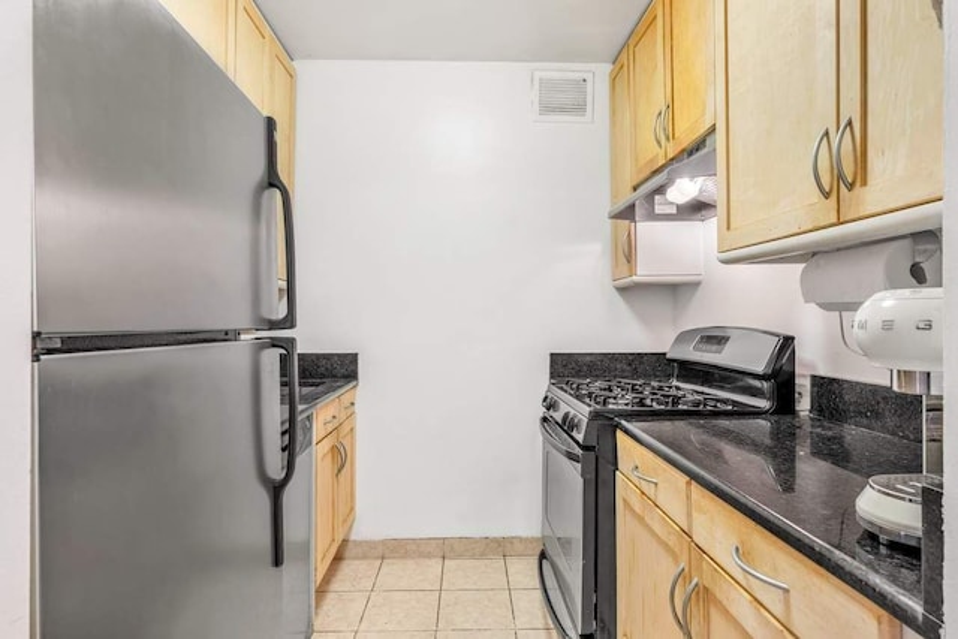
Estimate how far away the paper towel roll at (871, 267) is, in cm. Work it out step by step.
Opposite edges: (800, 289), (942, 261)
Actual size ≈ 32.3 cm
Size in the image = √((942 − 800)² + (289 − 261)²) = 145 px
Focal length ≈ 550 px
Distance = focal length × actual size / size in the image = 550 × 32.3 / 145 = 122.5 cm
